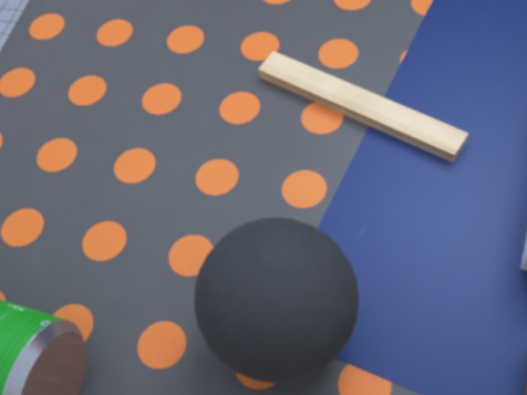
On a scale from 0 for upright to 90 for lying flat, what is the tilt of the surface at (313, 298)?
about 53°
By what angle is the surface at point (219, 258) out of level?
about 38°
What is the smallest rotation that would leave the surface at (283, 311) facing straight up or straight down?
about 35°
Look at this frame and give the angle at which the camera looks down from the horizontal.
about 57°
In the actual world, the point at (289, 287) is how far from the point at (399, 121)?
about 14.1 cm
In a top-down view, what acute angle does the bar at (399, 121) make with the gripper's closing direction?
about 35°
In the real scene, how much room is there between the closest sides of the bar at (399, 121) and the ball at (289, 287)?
about 8.8 cm
